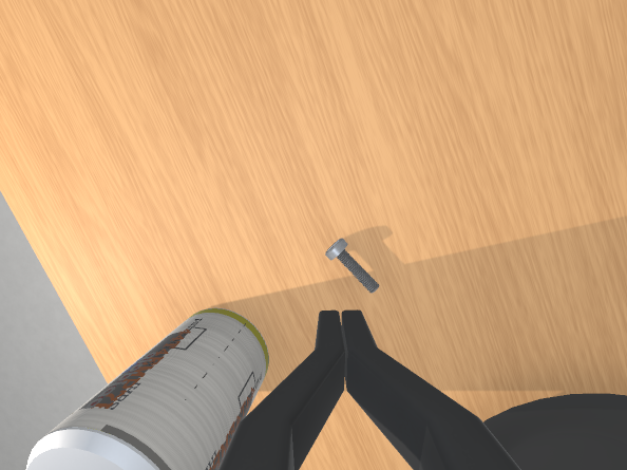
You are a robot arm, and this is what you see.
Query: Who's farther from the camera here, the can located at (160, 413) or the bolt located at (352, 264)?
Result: the bolt
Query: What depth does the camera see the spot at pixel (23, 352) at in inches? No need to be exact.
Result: about 61 inches
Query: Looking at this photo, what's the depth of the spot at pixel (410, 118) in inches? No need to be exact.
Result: about 6 inches
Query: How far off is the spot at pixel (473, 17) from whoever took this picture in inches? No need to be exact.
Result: about 6 inches
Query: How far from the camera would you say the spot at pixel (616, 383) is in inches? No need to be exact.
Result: about 7 inches
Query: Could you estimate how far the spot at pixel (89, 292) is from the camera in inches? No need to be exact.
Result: about 9 inches
